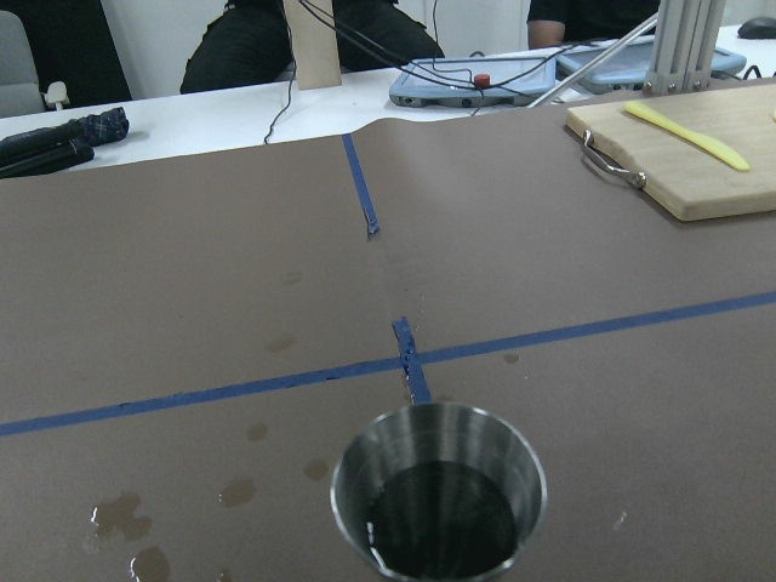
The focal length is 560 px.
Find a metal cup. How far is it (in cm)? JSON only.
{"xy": [440, 485], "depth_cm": 15.3}
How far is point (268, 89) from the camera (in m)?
1.225
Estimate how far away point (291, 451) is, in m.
0.284
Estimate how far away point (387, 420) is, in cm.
14.6
